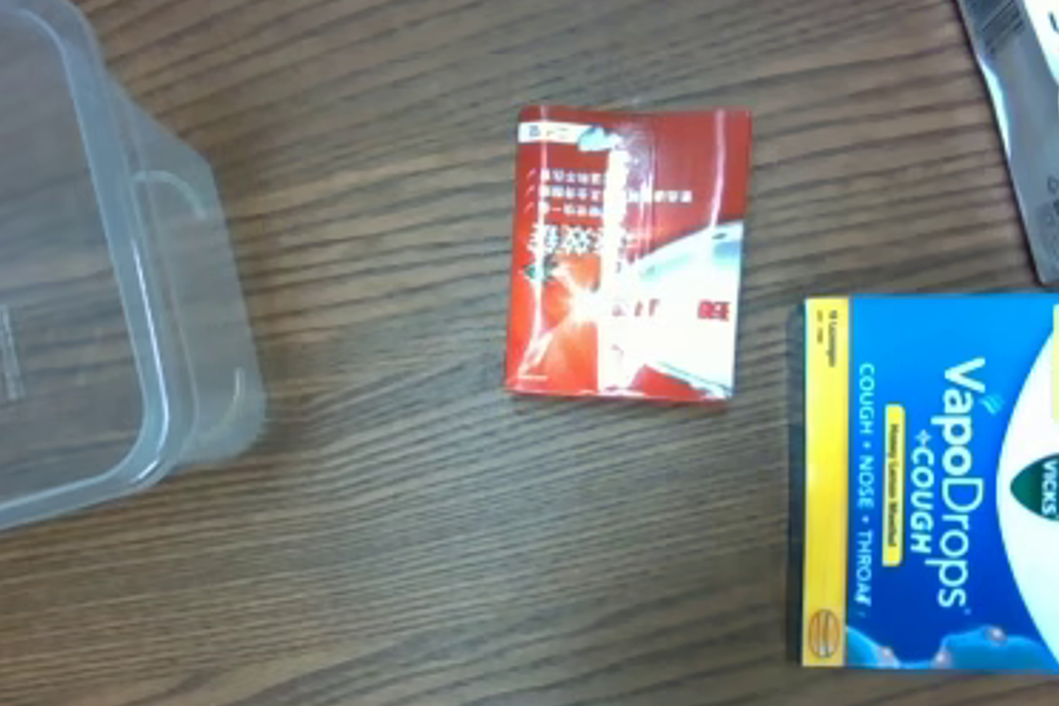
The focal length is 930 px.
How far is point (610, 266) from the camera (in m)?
0.280
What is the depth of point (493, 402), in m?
0.319
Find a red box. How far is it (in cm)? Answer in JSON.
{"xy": [633, 177], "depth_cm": 27.9}
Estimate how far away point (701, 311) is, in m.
0.278
